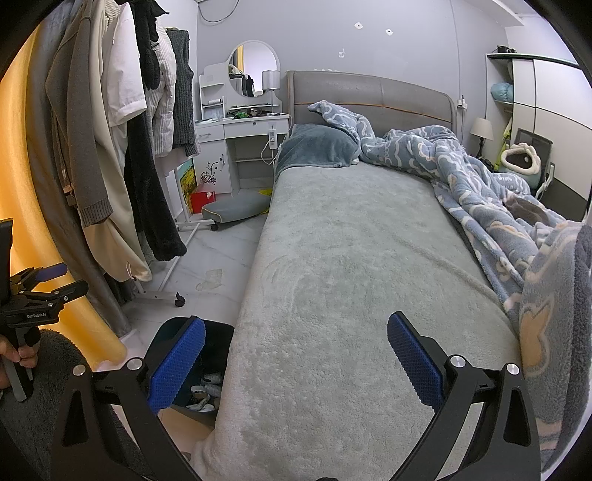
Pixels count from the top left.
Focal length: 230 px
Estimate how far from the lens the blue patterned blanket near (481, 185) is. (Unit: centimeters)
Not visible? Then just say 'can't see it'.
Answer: Approximately 54.5 cm.
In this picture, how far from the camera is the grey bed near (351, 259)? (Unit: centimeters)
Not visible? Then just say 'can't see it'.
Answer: Approximately 41.0 cm.
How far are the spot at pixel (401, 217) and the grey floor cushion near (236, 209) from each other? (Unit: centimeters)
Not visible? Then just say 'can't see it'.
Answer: Approximately 112.0 cm.
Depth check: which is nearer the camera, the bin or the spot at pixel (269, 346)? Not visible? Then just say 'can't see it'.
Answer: The spot at pixel (269, 346).
